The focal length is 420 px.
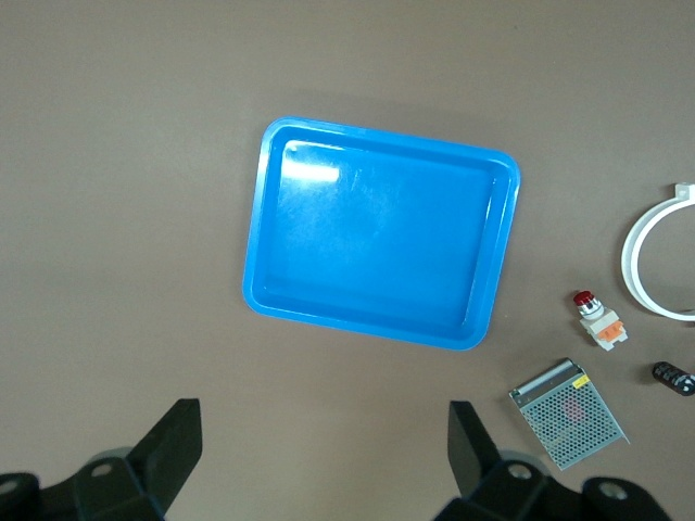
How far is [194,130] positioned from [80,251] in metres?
0.241

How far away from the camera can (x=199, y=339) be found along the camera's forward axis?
0.609 m

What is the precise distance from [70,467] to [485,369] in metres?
0.651

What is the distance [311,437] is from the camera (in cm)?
62.2

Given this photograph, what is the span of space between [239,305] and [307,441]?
0.742 ft

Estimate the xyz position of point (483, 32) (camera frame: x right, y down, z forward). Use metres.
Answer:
(0.169, -0.297, 0.532)

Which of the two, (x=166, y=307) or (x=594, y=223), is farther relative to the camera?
(x=166, y=307)

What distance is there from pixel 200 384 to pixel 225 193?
0.282 meters

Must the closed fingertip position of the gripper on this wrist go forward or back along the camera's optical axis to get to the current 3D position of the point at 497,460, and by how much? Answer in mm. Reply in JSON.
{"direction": "back", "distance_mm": 50}

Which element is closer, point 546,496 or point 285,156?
point 546,496

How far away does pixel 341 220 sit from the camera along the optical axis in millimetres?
575

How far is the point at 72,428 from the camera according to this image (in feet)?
2.095

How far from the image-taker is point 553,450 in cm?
57.5

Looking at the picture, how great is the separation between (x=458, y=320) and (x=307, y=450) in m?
0.295

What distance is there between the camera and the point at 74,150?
579 millimetres

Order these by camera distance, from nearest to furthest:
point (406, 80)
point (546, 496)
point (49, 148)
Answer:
point (546, 496), point (406, 80), point (49, 148)

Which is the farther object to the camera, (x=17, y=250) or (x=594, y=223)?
(x=17, y=250)

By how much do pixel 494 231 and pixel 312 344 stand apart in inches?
11.56

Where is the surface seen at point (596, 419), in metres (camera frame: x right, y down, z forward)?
(0.330, 0.207, 0.560)

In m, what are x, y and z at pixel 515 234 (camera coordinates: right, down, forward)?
(0.222, -0.041, 0.566)

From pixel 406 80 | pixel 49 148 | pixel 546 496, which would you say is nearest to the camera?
pixel 546 496

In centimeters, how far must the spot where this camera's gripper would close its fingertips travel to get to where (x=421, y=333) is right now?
41.4

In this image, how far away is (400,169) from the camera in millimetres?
562

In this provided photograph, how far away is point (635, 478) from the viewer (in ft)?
1.988

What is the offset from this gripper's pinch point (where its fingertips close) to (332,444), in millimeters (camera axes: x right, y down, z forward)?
(-16, 203, 457)

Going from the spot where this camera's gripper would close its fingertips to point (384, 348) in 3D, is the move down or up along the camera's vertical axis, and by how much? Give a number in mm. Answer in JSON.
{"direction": "down", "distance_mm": 57}

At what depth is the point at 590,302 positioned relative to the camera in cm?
54.9
